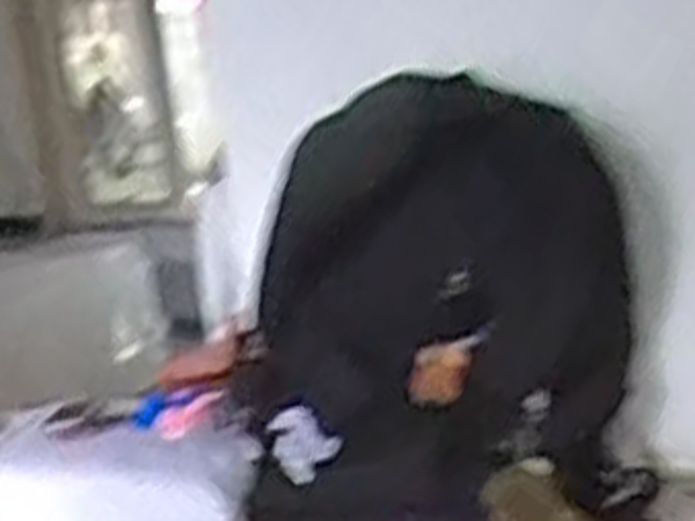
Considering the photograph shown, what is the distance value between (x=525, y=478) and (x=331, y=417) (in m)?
0.199

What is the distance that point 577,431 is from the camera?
1.250m

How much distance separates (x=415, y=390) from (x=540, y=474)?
165 mm

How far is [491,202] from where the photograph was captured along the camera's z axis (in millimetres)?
1179

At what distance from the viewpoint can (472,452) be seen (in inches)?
48.73

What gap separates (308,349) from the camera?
123.9cm

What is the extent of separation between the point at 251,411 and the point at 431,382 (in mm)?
167

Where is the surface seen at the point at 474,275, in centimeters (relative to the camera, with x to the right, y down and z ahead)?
(10.5, 1.3, 120.8)

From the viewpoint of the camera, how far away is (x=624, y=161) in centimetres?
115.5

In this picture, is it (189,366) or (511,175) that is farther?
(189,366)

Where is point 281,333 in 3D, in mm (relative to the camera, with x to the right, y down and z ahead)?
(-55, 61, 1245)

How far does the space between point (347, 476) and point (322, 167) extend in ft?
0.874

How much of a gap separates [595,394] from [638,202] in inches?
7.57

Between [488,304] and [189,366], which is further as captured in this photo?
[189,366]

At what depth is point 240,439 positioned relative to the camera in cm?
127.5

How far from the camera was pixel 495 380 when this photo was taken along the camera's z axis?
122.4cm

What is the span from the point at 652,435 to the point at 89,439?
4.298 ft

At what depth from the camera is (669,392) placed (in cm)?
130.7

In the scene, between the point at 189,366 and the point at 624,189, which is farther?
the point at 189,366

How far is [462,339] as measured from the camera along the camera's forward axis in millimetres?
1223

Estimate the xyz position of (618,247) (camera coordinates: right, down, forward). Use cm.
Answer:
(22.3, -1.1, 120.6)
